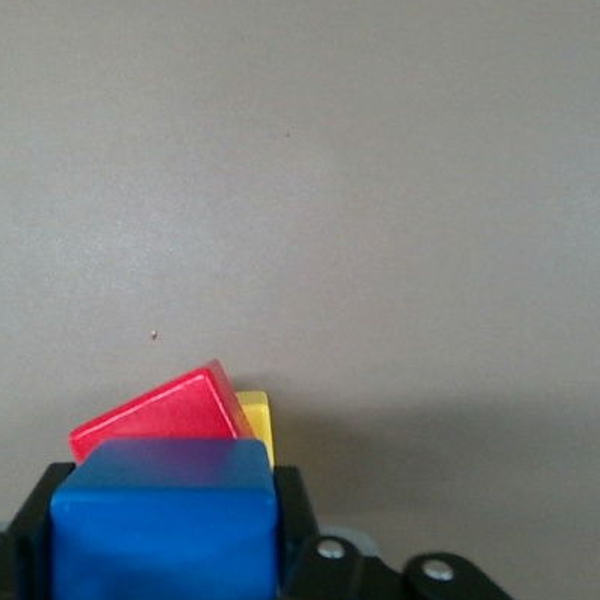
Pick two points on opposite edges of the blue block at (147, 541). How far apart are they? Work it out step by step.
Real size ~ 4.7 cm
Opposite edges: (52, 541), (277, 541)
Apparent size = 277 - 52 = 225 px
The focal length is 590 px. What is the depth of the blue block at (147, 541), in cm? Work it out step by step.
Distance from the camera = focal length * real size / apparent size = 590 * 4.7 / 225 = 12.3 cm
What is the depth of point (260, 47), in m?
0.287
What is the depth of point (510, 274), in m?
0.272
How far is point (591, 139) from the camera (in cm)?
27.4
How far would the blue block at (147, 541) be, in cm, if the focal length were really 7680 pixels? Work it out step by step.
Distance from the camera = focal length * real size / apparent size = 7680 * 4.7 / 225 = 160.4 cm
